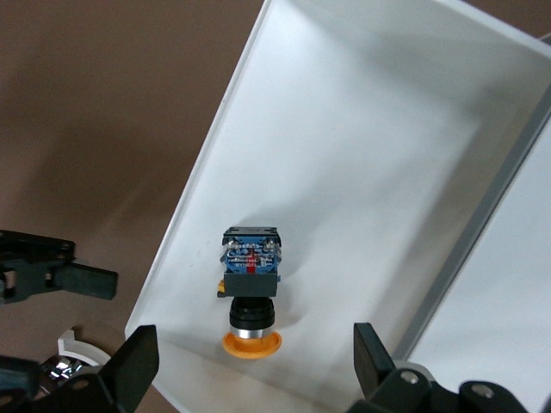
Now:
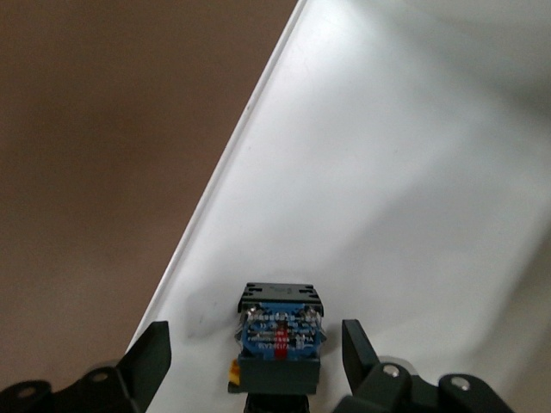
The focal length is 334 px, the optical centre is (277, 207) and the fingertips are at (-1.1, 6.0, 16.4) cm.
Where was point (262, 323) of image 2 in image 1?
[237, 250]
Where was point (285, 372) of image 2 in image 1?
[255, 282]
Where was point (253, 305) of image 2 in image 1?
[231, 238]
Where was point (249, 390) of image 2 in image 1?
[231, 294]
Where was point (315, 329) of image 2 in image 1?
[273, 253]
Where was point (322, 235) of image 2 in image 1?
[284, 190]
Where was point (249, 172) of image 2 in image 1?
[228, 146]
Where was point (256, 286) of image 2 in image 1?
[235, 228]
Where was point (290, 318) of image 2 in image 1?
[256, 246]
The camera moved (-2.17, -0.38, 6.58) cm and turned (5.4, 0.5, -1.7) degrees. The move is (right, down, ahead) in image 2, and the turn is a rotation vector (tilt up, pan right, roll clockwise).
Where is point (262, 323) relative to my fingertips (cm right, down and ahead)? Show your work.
In image 1: (237, 250)
Lens distortion: small
Corrected for the turn = (237, 250) rotated by (-5.4, -0.5, 1.7) degrees = (232, 281)
Disparity in y = 281 - 323 = -42 px
Pixels from centre = 281 - 207 = 74 px
Depth = (focal length * move down - pixels from centre * move ahead) / disparity = (334 * (-0.38) - 74 * 6.58) / (-42) = (-126.92 - 486.92) / (-42) = -613.84 / (-42) = 14.6 cm
Right of the camera = (x - centre x) * depth / focal length = (262 - 277) * 14.6 / 334 = -0.7 cm
Down from the camera = (y - centre y) * depth / focal length = (323 - 207) * 14.6 / 334 = 5.1 cm
Offset = (right, down, depth) - fingertips = (-0.7, 5.1, 14.6) - (-1.1, 6.0, 16.4) = (0.4, -0.9, -1.8) cm
Between the fingers? maybe
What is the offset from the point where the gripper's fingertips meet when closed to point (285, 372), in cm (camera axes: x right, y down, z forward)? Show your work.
In image 1: (255, 282)
Lens distortion: small
Corrected for the turn = (255, 282) rotated by (-5.4, -0.5, 1.7) degrees = (249, 315)
Disparity in y = 315 - 372 = -57 px
Pixels from centre = 315 - 207 = 108 px
Depth = (focal length * move down - pixels from centre * move ahead) / disparity = (334 * (-0.38) - 108 * 6.58) / (-57) = (-126.92 - 710.64) / (-57) = -837.56 / (-57) = 14.7 cm
Right of the camera = (x - centre x) * depth / focal length = (285 - 277) * 14.7 / 334 = 0.4 cm
Down from the camera = (y - centre y) * depth / focal length = (372 - 207) * 14.7 / 334 = 7.3 cm
Offset = (right, down, depth) - fingertips = (0.4, 7.3, 14.7) - (-1.1, 6.0, 16.4) = (1.5, 1.3, -1.7) cm
Between the fingers? maybe
